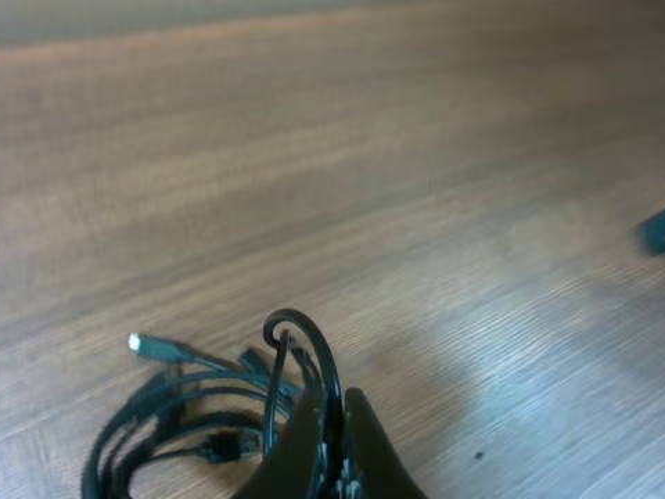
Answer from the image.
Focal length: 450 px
Distance of the surface at (x=252, y=190) from the lens? Use a full sentence. -> From where the picture was taken, the surface at (x=252, y=190) is about 13.2 inches away.
What's the distance to the surface at (x=571, y=230) from the camera position? Use a full sentence. -> The z-distance from the camera to the surface at (x=571, y=230) is 15.5 inches.
Estimate how far from the lens the surface at (x=175, y=234) is. Use a full sentence. -> From the look of it, the surface at (x=175, y=234) is 12.0 inches from the camera.
distance from the surface at (x=403, y=133) to the surface at (x=175, y=234)? Use a full sentence. -> A straight line from the surface at (x=403, y=133) to the surface at (x=175, y=234) would be 8.5 inches long.
Quick check: how far is the surface at (x=571, y=230) from the surface at (x=79, y=280)? Use a full sentence. -> distance from the surface at (x=571, y=230) to the surface at (x=79, y=280) is roughly 15.3 inches
